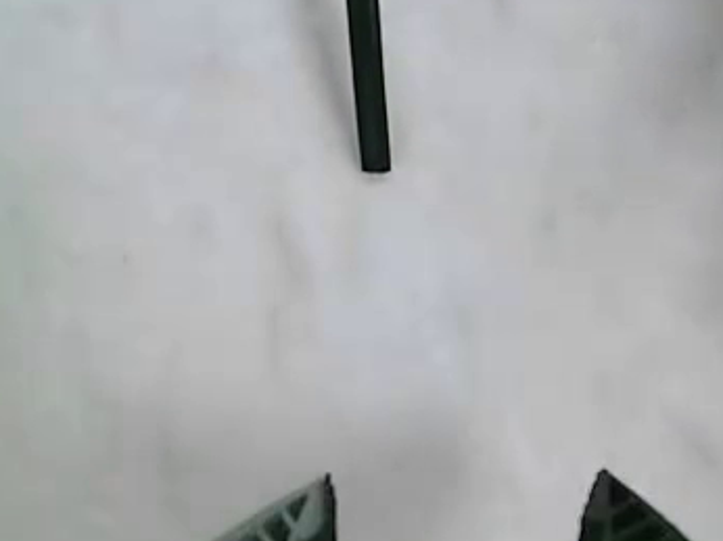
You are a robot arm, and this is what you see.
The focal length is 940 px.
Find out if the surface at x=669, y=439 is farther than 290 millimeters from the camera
no
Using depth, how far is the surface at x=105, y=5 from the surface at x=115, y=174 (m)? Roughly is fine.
0.03 meters
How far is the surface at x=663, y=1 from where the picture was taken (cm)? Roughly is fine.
15 centimeters
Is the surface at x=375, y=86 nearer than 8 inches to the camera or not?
yes
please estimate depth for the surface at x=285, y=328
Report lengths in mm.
158 millimeters
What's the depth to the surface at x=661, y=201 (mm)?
147 millimeters
